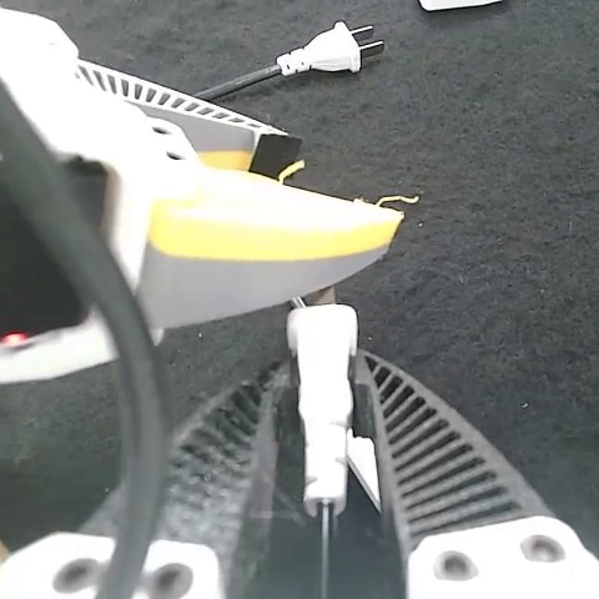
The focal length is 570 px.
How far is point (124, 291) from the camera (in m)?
0.070
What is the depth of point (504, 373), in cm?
19.5
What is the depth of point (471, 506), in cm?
8.5
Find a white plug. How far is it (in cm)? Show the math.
Location: (333, 50)
Endpoints: (319, 35), (340, 70)
Span in pixels = √((340 - 319)² + (70 - 35)²) = 41 px
Actual span ≈ 2.0 cm
Distance from the camera = focal length · actual span / span in pixels = 570 · 2.0 / 41 = 27.8 cm
